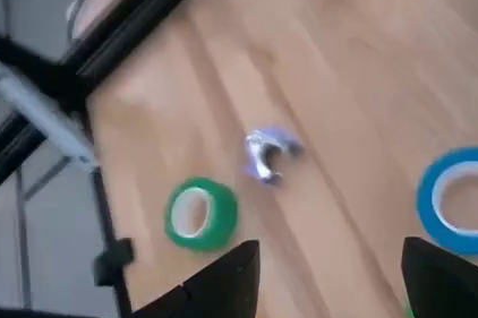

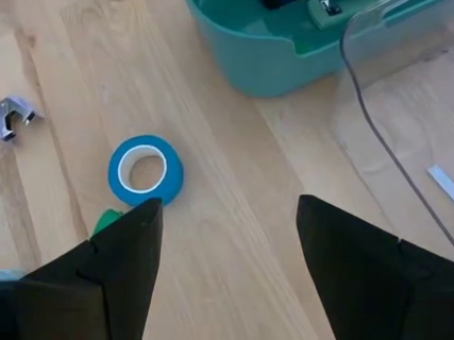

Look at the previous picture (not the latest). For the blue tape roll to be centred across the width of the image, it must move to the left.
